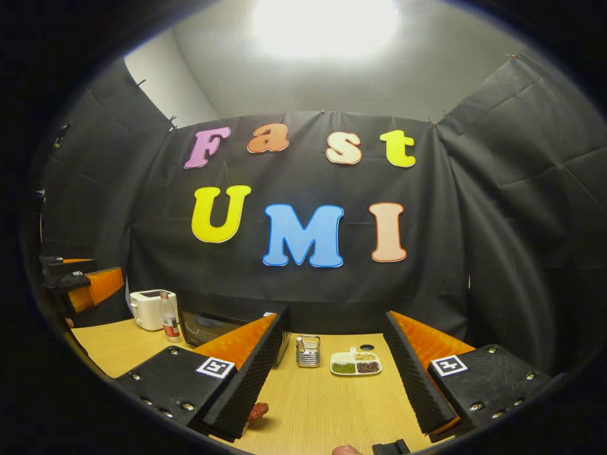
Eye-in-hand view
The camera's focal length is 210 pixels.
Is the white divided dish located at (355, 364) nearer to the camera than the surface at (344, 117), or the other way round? The white divided dish located at (355, 364)
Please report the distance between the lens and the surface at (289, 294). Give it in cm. Approx. 81 cm
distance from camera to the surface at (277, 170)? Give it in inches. Approx. 38 in
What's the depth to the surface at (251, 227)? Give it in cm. Approx. 90 cm
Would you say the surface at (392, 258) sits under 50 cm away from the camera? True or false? False
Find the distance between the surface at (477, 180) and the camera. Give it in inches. Approx. 26 in
